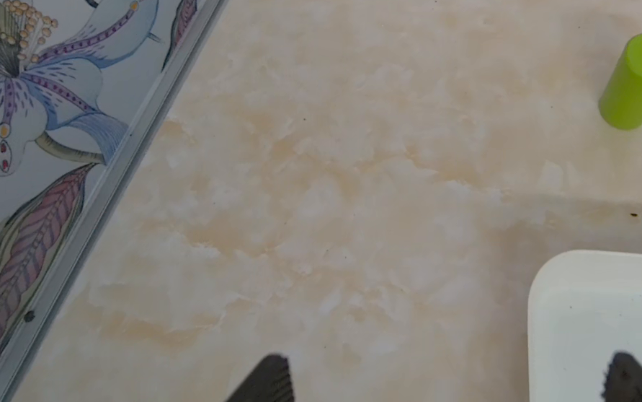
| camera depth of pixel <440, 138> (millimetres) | 293 |
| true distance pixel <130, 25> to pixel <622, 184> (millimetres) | 356 |
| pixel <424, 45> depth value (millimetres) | 317 |
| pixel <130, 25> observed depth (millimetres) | 387 |
